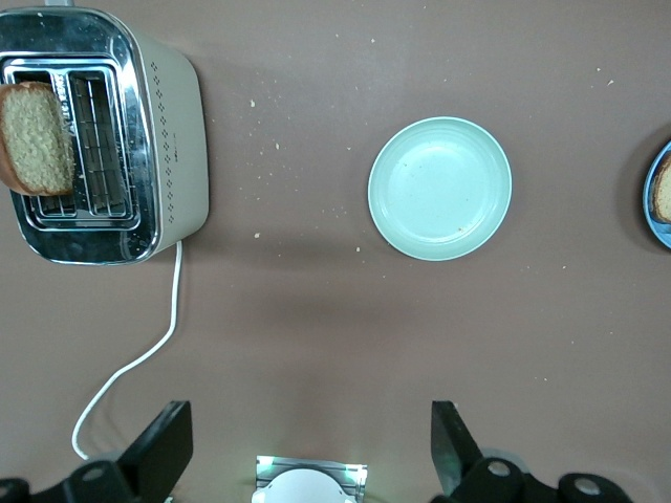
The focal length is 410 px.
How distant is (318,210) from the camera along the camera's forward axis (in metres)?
0.591

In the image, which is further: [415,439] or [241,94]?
[415,439]

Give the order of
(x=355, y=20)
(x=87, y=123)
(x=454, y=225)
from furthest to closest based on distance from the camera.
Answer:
(x=454, y=225)
(x=355, y=20)
(x=87, y=123)

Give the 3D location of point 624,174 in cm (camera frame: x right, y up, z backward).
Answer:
(40.4, 11.5, -56.9)

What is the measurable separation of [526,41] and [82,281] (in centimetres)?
72.7

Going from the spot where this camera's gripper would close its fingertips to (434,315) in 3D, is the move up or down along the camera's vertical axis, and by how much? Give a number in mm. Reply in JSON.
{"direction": "down", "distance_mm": 31}

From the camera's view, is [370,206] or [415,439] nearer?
[370,206]

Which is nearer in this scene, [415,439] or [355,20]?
[355,20]

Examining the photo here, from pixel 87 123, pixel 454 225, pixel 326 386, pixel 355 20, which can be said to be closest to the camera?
pixel 87 123

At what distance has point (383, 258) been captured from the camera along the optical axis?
1.995 ft

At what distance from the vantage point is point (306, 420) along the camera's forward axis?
2.251 ft

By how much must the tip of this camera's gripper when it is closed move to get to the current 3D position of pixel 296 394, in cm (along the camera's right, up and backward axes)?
(-6.1, -16.8, -50.8)

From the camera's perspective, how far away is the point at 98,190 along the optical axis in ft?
1.365

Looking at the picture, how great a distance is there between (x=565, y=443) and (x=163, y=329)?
70.0 centimetres

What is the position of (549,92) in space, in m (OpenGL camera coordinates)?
(0.284, 0.220, -0.543)

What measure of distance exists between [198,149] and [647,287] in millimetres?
684

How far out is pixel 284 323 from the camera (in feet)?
2.097

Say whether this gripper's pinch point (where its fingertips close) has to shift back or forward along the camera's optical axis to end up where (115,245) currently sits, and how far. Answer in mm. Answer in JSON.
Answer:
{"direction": "forward", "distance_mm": 258}

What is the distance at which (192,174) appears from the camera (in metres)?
0.508

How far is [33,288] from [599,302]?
88.1cm

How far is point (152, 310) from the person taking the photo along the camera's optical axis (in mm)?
638

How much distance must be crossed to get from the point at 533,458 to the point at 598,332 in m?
0.250

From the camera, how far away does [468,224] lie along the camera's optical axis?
58.5 centimetres

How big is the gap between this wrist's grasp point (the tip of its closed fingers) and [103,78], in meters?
0.384

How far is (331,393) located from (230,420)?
0.183 metres

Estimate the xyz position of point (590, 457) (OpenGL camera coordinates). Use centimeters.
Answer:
(43.5, -34.8, -69.5)

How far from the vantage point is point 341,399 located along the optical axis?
2.212 feet
